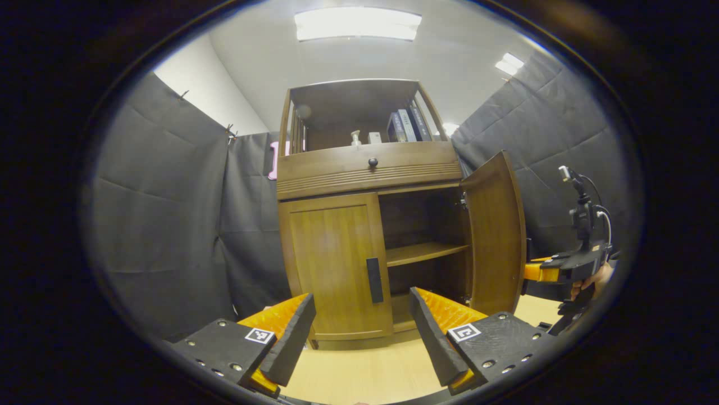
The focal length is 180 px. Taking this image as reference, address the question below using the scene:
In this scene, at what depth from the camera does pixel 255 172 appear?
0.424 meters

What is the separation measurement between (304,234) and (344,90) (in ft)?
1.003

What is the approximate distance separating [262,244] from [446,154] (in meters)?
0.421

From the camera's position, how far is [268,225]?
392 millimetres

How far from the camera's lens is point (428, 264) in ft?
1.041

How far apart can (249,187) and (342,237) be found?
0.359m

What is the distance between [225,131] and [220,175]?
0.655 feet

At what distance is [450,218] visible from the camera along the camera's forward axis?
0.240m

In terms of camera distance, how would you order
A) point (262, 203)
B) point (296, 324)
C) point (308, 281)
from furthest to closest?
point (262, 203)
point (308, 281)
point (296, 324)

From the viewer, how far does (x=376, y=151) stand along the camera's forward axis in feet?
0.666

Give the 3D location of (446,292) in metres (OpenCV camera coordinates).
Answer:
(0.155, 0.176, 0.254)

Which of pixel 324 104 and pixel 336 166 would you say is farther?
pixel 324 104

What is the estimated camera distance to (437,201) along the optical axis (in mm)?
281

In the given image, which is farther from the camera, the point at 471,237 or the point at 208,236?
the point at 208,236

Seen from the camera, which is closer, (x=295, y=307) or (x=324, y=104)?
(x=295, y=307)

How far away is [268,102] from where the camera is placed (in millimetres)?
841

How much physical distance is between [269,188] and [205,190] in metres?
0.175

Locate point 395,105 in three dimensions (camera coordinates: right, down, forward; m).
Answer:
(0.081, -0.244, 0.329)

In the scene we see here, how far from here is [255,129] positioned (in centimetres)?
84.7

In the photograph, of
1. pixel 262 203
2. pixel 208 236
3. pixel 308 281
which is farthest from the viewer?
pixel 262 203

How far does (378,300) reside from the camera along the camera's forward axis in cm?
17.3

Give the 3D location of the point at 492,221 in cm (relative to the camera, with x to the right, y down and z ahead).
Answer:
(13.7, 1.9, 14.6)

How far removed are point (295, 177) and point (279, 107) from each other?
42.05 inches
